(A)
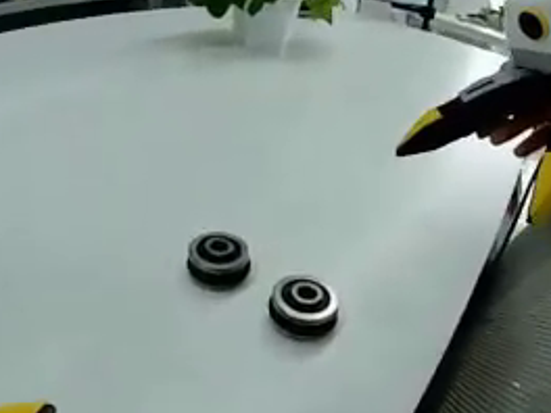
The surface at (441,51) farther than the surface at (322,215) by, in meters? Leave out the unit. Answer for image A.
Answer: 0.966
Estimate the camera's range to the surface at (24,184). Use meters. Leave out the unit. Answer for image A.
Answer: 0.369
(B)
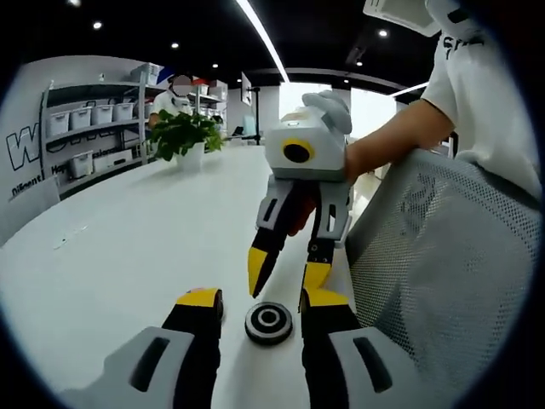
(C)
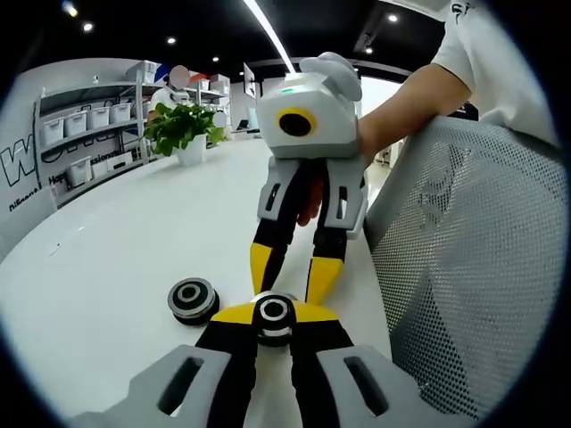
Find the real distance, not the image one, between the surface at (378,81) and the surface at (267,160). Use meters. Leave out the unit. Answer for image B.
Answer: 5.975
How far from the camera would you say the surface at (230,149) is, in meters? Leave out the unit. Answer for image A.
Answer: 0.479
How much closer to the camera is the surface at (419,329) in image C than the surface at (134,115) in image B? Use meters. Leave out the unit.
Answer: 1.686
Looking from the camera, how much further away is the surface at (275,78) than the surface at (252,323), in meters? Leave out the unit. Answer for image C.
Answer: 4.646
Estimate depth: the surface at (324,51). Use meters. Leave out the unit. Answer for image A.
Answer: 1.006
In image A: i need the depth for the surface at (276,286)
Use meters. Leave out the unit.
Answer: 0.275
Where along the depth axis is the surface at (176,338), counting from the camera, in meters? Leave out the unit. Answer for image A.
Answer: 0.251
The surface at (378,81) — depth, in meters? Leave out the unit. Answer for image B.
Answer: 3.586
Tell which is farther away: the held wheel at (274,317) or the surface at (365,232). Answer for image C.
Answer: surface at (365,232)
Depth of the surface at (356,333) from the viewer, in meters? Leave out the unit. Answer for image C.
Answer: 0.116
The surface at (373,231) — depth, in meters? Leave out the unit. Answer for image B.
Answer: 0.241
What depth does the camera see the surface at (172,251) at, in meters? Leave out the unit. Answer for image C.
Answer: 0.209
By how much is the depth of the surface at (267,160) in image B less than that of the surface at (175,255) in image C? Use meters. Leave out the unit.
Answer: 0.029
